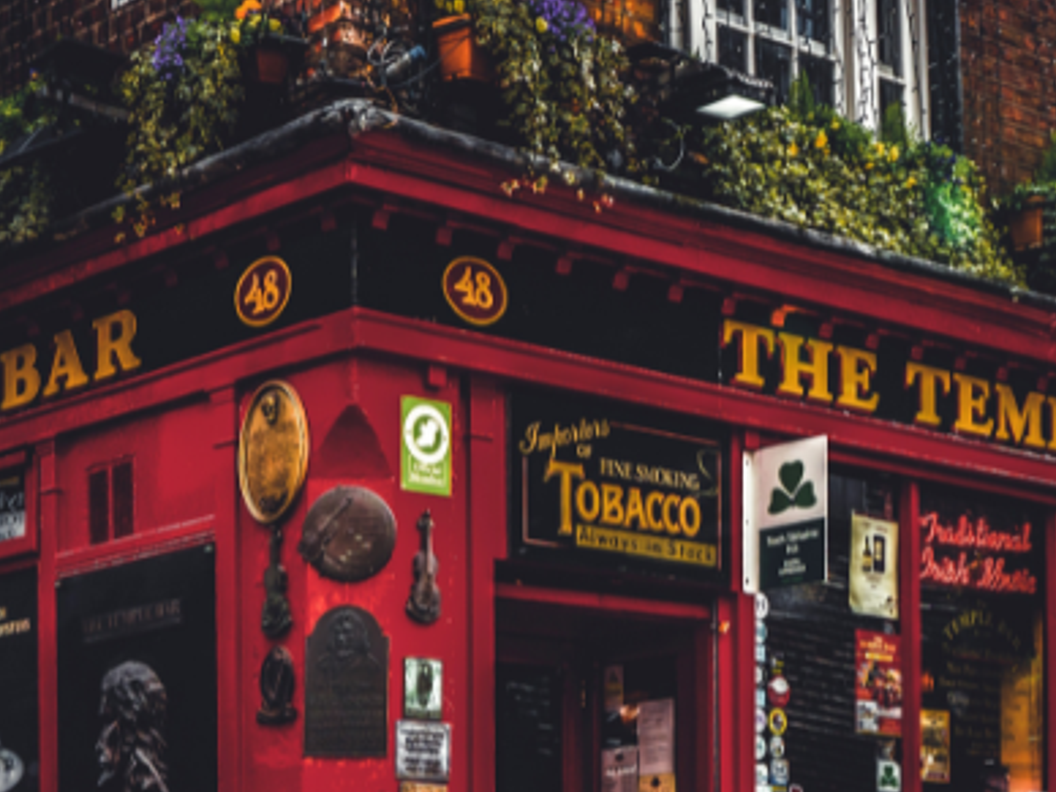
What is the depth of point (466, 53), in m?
10.172
